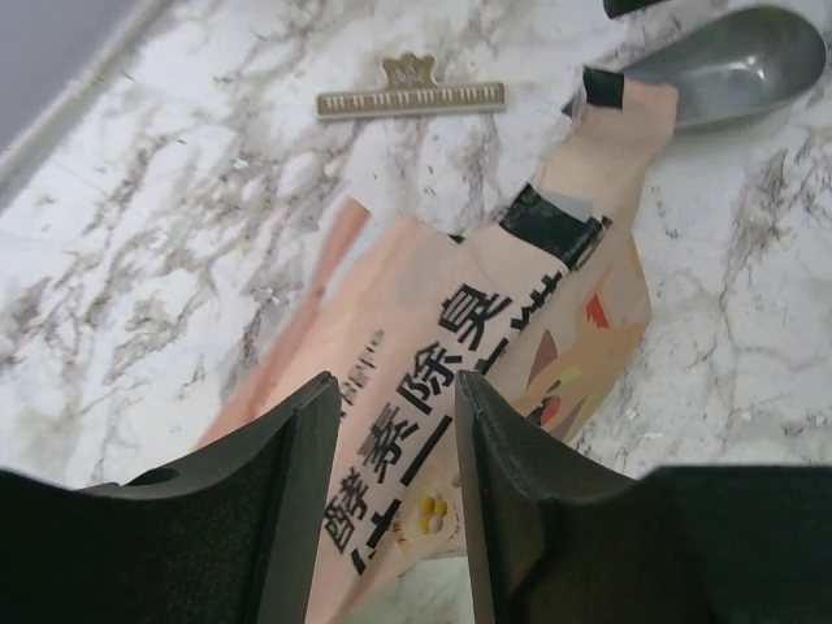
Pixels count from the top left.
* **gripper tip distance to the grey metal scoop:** 41cm
